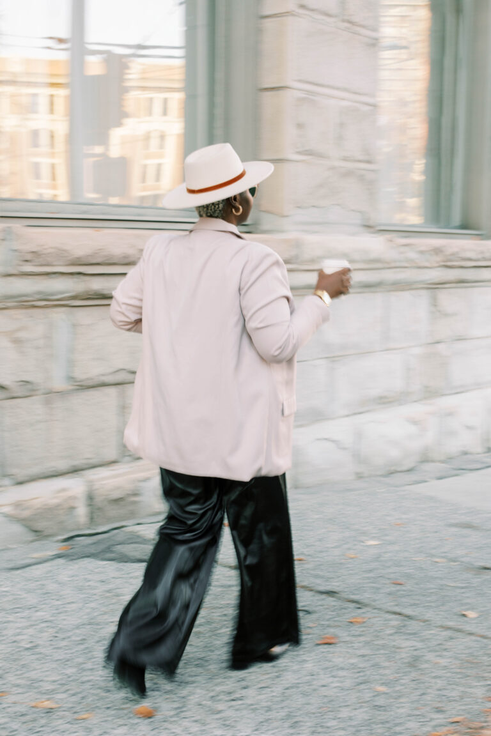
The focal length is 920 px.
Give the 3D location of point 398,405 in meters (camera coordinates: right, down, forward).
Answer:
(1.11, 0.27, 6.71)

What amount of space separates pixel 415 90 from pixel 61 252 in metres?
4.06

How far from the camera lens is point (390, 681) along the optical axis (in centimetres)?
314

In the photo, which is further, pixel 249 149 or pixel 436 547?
pixel 249 149

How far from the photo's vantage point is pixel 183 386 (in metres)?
2.89

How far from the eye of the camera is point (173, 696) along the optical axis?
3020 millimetres

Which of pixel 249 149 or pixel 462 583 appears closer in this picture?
pixel 462 583

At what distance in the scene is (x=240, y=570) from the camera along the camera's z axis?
3.11 m

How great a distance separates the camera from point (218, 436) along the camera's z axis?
2.89 metres

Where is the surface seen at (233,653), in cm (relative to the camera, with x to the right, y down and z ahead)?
(-4, 99, 319)

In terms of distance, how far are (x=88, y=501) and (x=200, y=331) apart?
2.19 metres

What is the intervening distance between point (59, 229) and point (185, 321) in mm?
2122

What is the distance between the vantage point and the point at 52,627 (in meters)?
3.58

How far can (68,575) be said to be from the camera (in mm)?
4145

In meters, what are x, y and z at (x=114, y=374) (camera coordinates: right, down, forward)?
(-0.71, 0.03, 4.98)

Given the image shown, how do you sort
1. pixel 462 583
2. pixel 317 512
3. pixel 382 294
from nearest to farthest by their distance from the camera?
pixel 462 583 < pixel 317 512 < pixel 382 294

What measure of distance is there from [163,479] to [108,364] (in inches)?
78.4

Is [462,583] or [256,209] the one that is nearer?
[462,583]

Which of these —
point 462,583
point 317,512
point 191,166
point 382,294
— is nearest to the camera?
point 191,166

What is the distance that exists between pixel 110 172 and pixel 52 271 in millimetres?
1084

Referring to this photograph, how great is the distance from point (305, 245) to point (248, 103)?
987 mm

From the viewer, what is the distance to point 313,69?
584cm

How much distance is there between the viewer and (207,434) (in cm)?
289
